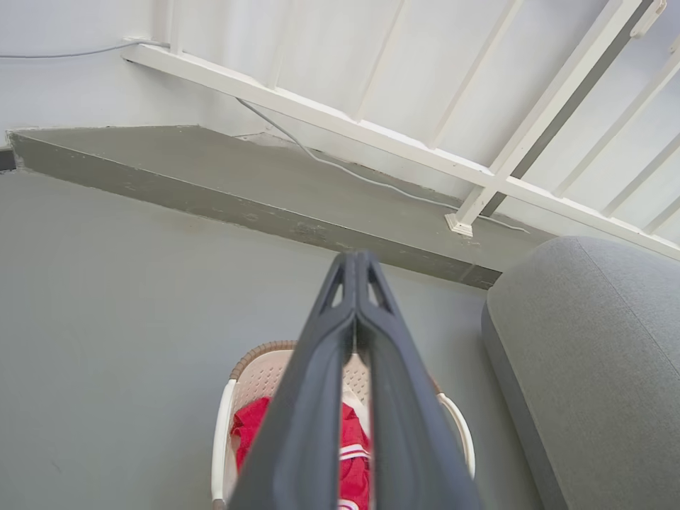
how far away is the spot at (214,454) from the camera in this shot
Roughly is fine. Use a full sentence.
The camera is separated from the spot at (214,454) by 31 centimetres.
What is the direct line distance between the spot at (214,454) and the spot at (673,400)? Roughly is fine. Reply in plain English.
Straight-line distance, the spot at (214,454) to the spot at (673,400): 51 centimetres.
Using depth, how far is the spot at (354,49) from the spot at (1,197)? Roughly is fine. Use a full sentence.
Taking depth into account, the spot at (354,49) and the spot at (1,197) are 73 centimetres apart.
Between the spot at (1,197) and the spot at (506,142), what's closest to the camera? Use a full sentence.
Comparing the spot at (1,197) with the spot at (506,142), the nearer to the camera is the spot at (1,197).
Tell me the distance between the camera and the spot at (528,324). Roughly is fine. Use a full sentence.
The spot at (528,324) sits 58 centimetres from the camera.
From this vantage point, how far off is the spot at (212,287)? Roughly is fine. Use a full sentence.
The spot at (212,287) lies at roughly 61 centimetres from the camera.
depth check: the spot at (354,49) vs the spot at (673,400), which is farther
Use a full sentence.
Comparing the spot at (354,49) with the spot at (673,400), the object at greater depth is the spot at (354,49).
